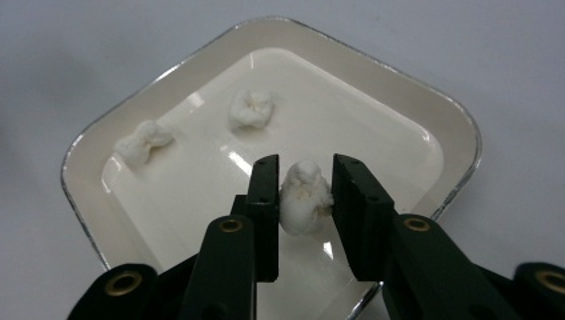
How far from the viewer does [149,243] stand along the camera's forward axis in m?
0.128

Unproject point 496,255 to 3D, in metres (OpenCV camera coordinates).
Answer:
(0.081, 0.036, 0.108)

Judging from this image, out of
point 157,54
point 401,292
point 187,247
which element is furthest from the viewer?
point 157,54

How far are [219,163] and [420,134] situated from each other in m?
0.098

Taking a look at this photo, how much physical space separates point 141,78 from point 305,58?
0.364 feet

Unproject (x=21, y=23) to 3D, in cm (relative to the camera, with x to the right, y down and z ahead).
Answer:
(-23.6, -12.4, 26.2)

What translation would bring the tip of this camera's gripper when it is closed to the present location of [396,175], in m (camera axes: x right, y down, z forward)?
(0.042, 0.000, 0.015)

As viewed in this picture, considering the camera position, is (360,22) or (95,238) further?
(360,22)

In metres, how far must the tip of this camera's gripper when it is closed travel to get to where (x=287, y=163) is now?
0.028

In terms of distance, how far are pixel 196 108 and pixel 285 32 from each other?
0.071 meters

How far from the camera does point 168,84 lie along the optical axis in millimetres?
165

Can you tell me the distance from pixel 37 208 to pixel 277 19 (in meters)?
0.169

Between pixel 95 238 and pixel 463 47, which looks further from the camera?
pixel 463 47

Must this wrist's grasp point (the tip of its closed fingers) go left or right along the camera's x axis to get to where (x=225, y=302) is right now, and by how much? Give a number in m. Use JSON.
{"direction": "left", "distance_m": 0.018}

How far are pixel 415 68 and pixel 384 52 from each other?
0.070ft

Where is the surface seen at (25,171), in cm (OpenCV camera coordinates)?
(-14.7, 0.7, 16.5)

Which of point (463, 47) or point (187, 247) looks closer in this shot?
point (187, 247)

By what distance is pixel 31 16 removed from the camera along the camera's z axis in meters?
0.266

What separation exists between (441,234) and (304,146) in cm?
8.6

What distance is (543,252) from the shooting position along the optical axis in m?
0.107

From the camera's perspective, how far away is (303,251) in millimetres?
116

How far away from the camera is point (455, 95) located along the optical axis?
14.9cm

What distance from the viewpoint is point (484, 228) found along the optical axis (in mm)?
114

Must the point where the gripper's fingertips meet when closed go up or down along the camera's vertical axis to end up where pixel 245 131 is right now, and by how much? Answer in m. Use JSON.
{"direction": "up", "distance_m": 0.022}

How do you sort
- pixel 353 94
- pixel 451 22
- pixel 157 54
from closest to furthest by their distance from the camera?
pixel 353 94, pixel 451 22, pixel 157 54

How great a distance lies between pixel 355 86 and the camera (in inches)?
6.20

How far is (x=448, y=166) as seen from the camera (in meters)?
0.122
